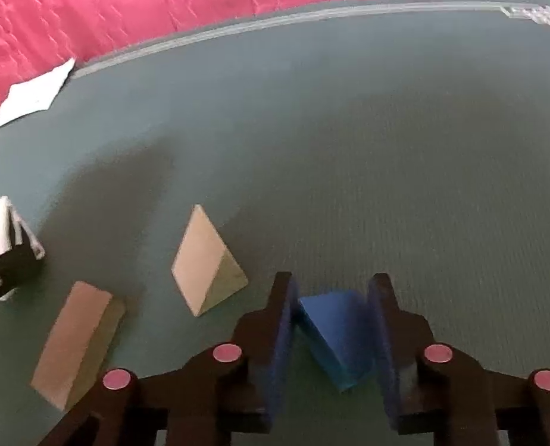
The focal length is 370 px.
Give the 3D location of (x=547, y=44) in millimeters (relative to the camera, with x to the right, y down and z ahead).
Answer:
(231, -152, 224)

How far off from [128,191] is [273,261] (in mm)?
113

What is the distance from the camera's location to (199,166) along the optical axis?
0.215 metres

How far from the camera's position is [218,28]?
0.364m

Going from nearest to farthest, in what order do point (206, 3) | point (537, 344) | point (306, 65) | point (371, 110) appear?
1. point (537, 344)
2. point (371, 110)
3. point (306, 65)
4. point (206, 3)

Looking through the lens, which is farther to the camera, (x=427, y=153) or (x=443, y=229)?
(x=427, y=153)

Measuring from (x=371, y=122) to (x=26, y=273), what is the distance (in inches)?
8.65

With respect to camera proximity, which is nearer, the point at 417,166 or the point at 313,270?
the point at 313,270

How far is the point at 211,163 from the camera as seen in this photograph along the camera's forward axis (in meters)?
0.214

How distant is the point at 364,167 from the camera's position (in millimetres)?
182

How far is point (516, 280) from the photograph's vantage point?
4.83 inches

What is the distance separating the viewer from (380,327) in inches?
3.64

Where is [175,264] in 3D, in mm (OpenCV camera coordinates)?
(-46, 20, 166)

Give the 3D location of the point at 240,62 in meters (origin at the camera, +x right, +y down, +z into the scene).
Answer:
(-0.033, -0.136, 0.293)

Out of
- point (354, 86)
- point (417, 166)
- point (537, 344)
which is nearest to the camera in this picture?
point (537, 344)

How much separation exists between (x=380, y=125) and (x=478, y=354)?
138 millimetres

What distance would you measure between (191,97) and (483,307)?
0.248 m

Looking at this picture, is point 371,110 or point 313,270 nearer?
point 313,270

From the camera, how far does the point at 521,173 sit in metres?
0.154

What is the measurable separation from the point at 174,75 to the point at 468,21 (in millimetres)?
279

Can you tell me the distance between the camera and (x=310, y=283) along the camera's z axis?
0.487 ft

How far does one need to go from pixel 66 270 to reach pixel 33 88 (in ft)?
1.224

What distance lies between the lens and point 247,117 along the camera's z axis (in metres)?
0.236
